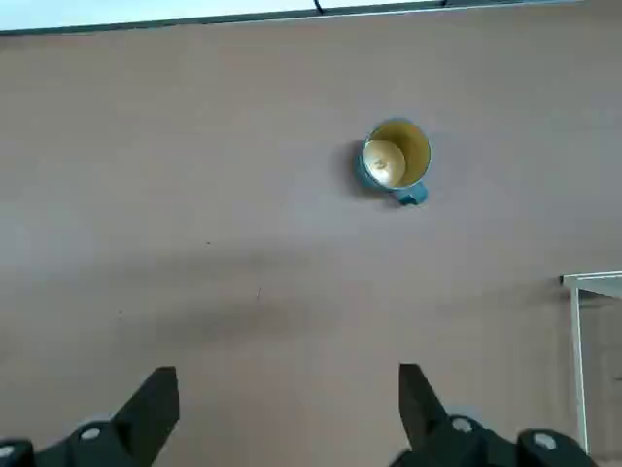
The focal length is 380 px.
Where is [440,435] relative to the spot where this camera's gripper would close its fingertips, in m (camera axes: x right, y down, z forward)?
(0.041, -0.003, -0.060)

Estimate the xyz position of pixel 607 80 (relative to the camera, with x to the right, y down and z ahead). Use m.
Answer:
(0.422, -0.221, 0.534)

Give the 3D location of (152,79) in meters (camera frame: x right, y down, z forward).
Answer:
(-0.219, -0.213, 0.511)

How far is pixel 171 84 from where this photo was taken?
0.512 metres

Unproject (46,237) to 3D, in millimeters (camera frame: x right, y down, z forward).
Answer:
(-363, 4, 510)

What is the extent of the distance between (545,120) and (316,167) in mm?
335

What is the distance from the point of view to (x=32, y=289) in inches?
20.08

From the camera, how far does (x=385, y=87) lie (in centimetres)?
52.3

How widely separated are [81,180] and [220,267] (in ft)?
0.731

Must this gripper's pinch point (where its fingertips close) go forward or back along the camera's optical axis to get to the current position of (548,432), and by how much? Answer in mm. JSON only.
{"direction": "back", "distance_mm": 62}

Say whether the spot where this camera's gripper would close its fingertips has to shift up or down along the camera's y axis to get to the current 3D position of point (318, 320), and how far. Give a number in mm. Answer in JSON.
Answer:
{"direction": "down", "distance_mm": 65}

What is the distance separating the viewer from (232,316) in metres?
0.521

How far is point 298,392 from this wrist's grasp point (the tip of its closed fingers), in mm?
407

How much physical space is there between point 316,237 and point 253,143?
6.15 inches

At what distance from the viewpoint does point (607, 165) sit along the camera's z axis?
0.537 m

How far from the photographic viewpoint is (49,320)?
51.2 cm

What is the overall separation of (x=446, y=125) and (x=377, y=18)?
6.93 inches

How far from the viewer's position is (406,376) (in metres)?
0.131

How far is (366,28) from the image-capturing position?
1.707 ft

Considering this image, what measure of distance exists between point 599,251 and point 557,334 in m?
0.134

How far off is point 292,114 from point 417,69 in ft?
0.613

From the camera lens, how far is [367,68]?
52.1 centimetres
